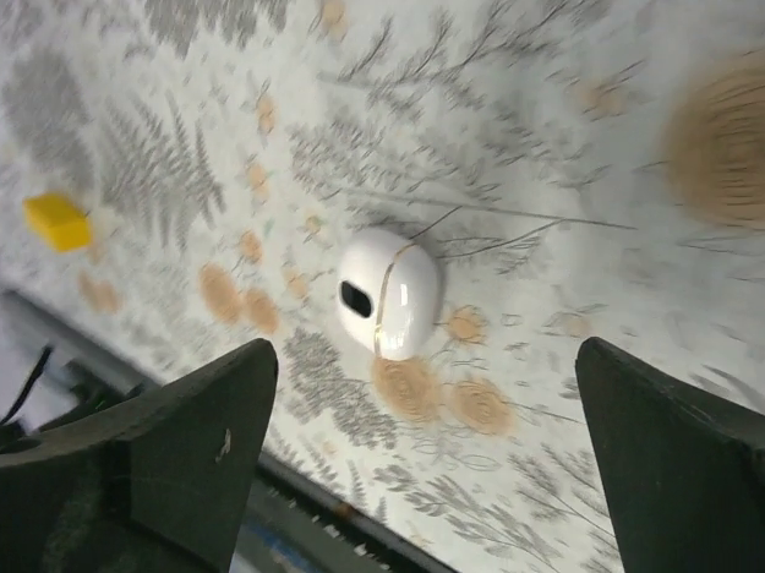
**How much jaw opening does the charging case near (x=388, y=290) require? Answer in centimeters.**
That'd be about 4.4 centimeters.

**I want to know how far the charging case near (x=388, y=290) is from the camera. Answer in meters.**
Somewhere near 0.207 meters.

